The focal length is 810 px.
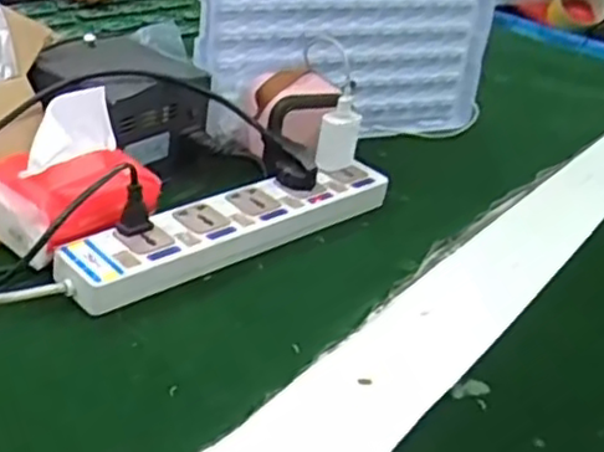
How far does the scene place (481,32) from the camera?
0.90 metres

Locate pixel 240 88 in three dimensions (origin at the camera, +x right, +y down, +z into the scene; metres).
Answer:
(-0.059, -0.130, 0.764)

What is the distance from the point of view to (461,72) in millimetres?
907

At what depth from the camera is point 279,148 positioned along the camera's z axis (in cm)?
70.4

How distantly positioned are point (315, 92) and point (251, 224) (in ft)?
0.53

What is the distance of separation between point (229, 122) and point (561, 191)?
376 mm

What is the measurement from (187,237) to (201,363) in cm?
11.2

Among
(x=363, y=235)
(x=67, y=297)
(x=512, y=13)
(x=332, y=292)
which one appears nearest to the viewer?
(x=67, y=297)

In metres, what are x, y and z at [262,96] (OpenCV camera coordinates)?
(-0.036, -0.118, 0.736)

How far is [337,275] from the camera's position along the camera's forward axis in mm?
644

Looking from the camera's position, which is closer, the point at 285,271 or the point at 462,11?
the point at 285,271

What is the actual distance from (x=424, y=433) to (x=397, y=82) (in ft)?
1.51

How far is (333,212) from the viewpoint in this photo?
700 mm

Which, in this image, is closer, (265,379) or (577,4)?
(265,379)

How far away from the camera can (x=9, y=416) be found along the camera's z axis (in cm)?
46.3

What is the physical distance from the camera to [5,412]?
46.5 cm

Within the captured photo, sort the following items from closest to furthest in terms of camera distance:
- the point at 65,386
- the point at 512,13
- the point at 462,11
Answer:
the point at 65,386, the point at 462,11, the point at 512,13

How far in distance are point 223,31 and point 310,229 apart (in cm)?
22.1

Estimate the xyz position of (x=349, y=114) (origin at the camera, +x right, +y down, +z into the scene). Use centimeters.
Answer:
(4.1, -9.9, 73.2)

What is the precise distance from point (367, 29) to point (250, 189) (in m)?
0.25

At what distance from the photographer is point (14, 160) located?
60.0 centimetres

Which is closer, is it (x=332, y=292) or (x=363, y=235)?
(x=332, y=292)

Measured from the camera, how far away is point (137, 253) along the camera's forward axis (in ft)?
1.89
